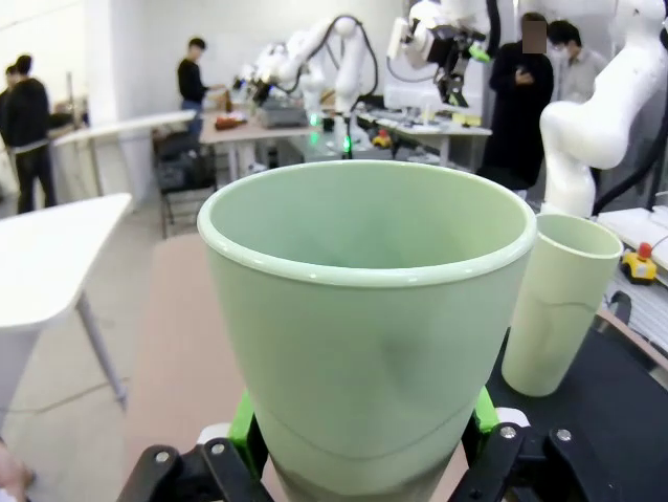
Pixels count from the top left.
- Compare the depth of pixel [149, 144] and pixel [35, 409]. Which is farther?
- pixel [149, 144]
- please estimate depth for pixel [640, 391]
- around 0.295 m
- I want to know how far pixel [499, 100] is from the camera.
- around 1.961 m
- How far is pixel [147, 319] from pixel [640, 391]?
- around 0.582 m
